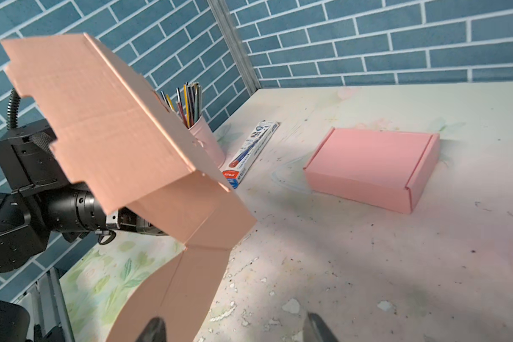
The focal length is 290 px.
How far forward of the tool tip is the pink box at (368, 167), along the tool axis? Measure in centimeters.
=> 28.8 cm.
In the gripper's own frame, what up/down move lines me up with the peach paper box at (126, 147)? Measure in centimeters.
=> It's 4.3 cm up in the gripper's frame.
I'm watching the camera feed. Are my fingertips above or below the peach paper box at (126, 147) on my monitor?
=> In the 2D image, the fingertips are below the peach paper box at (126, 147).
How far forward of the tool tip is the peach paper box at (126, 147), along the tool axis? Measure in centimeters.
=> 4.1 cm.
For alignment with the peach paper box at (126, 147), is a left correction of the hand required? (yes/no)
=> Yes
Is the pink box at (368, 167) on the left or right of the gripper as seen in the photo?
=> The answer is right.
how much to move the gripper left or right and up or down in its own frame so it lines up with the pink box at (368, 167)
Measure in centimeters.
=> Go 19.4 cm right and 9.1 cm down.
